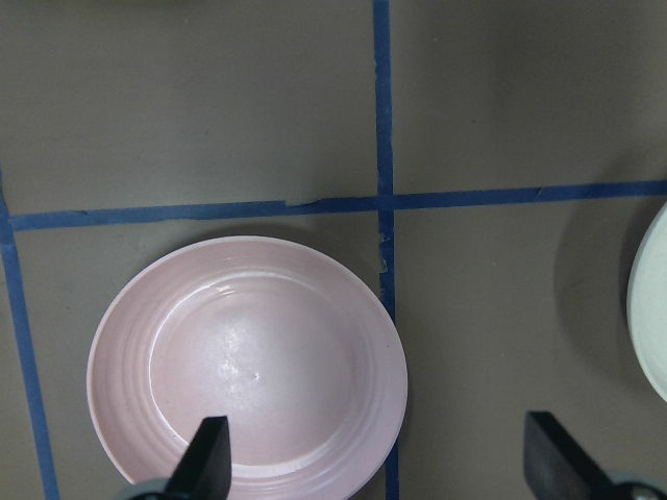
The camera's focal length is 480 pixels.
| wrist-cam fingertip alignment to the white plate located at (647,289) | 19.6 cm to the right / 1.4 cm up |
| the pink plate located at (253,330) distance from fingertips | 17.7 cm |
| the white plate located at (647,289) depth from viewpoint | 32.4 cm |
